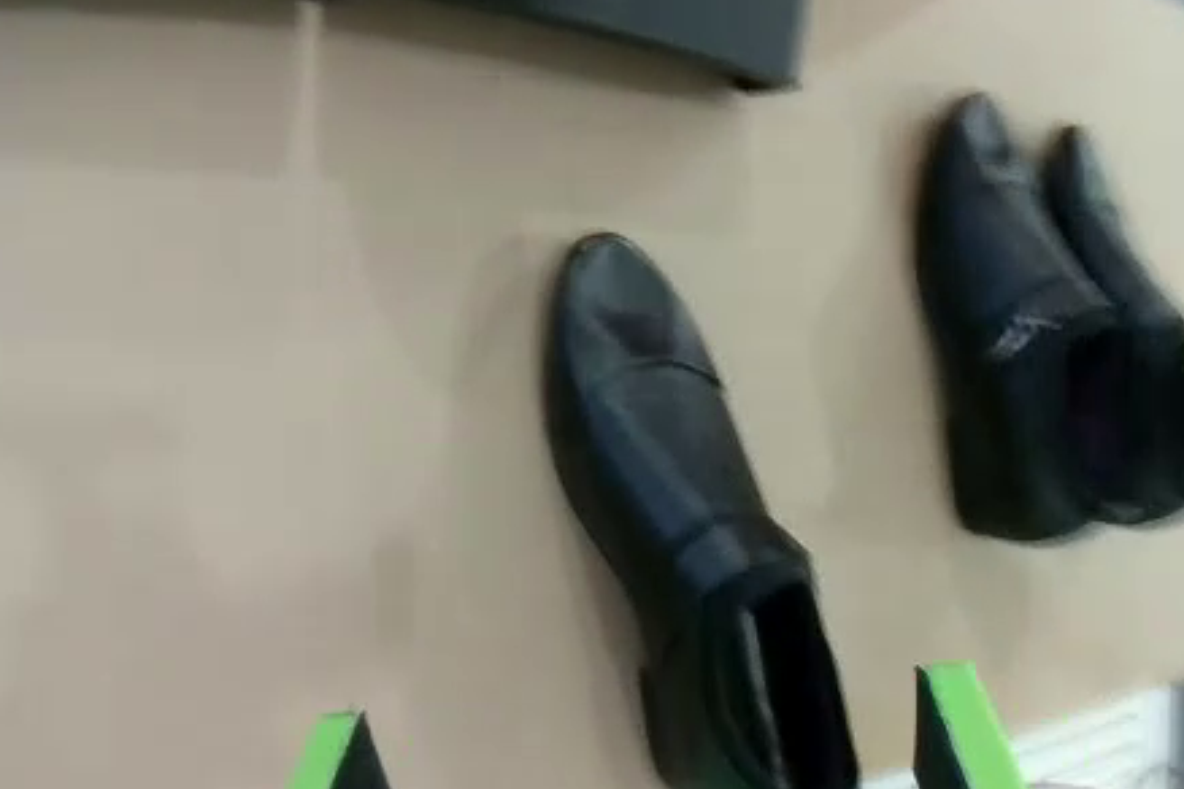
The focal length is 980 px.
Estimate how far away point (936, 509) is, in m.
0.556
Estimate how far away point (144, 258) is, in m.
0.359
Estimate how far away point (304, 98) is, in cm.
39.2
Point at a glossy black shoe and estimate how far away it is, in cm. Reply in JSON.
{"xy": [742, 684], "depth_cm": 37.8}
